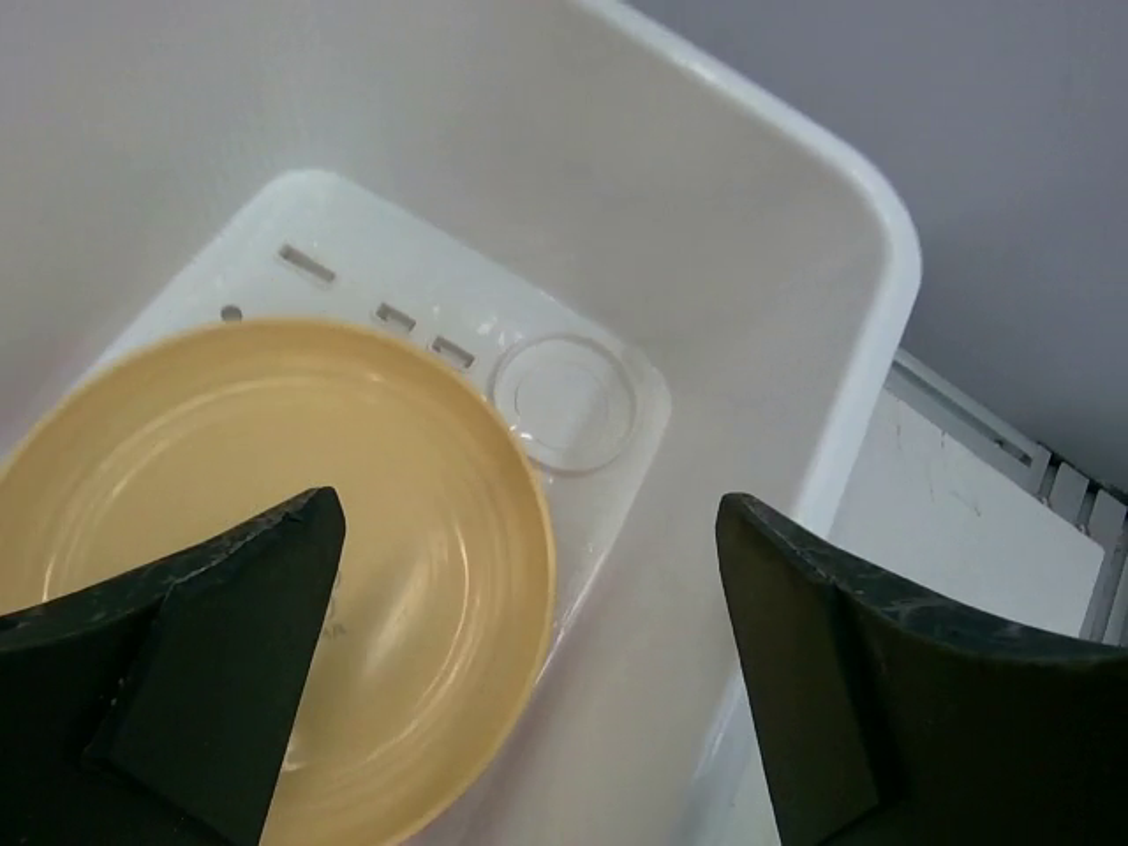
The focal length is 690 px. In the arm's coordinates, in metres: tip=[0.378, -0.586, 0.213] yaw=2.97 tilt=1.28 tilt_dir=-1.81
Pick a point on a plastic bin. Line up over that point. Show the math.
Plastic bin: pixel (829, 263)
Going straight down, the gripper lands at: (459, 598)
Gap right in the picture ~ 0.107 m
Gap up in the picture ~ 0.100 m
Picture right, in the arm's axes = (cos(yaw), sin(yaw)) = (cos(2.97), sin(2.97)) = (-0.985, 0.171)
Picture up, in the arm's axes = (-sin(yaw), cos(yaw)) = (-0.171, -0.985)
Move = gap right * picture right + gap up * picture up = 0.107 * (-0.985, 0.171) + 0.100 * (-0.171, -0.985) = (-0.122, -0.080) m
New position = tip + move = (0.378, -0.586) + (-0.122, -0.080) = (0.256, -0.666) m
Distance to move = sqrt((-0.122)**2 + (-0.080)**2) = 0.146 m
Lined up before moving (within 0.02 m)? 0.146 >= 0.02, so no
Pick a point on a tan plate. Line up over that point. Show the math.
Tan plate: pixel (302, 459)
Going straight down, the gripper lands at: (459, 598)
Gap right in the picture ~ -0.067 m
Gap up in the picture ~ 0.053 m
Picture right, in the arm's axes = (cos(yaw), sin(yaw)) = (cos(2.97), sin(2.97)) = (-0.985, 0.171)
Picture up, in the arm's axes = (-sin(yaw), cos(yaw)) = (-0.171, -0.985)
Move = gap right * picture right + gap up * picture up = -0.067 * (-0.985, 0.171) + 0.053 * (-0.171, -0.985) = (0.057, -0.064) m
New position = tip + move = (0.378, -0.586) + (0.057, -0.064) = (0.435, -0.650) m
Distance to move = sqrt(0.057**2 + (-0.064)**2) = 0.086 m
Lined up before moving (within 0.02 m)? 0.086 >= 0.02, so no
